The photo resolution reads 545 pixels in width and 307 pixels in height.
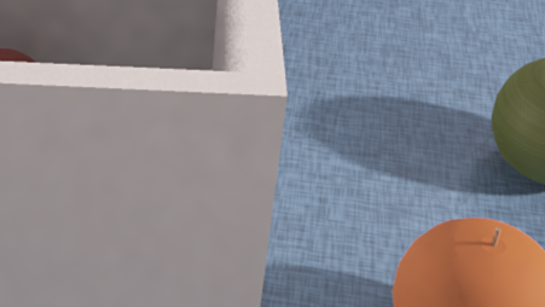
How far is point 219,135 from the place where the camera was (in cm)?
35.0

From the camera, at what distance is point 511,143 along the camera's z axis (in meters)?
0.64

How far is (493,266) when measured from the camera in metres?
0.50

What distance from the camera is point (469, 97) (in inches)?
28.84

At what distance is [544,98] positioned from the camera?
0.62m

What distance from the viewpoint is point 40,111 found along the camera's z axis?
34.0cm

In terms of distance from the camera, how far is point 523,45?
791 millimetres

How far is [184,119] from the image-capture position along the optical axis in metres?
0.34
